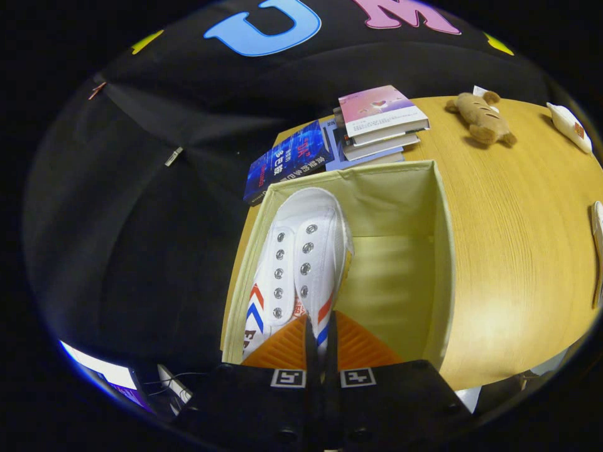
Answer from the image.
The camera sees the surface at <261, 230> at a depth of nine inches.
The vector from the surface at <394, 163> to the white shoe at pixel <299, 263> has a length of five inches.
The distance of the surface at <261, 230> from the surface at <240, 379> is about seven inches.
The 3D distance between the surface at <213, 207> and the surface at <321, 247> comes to thirty-two inches.
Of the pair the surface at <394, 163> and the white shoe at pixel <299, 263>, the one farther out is the surface at <394, 163>.
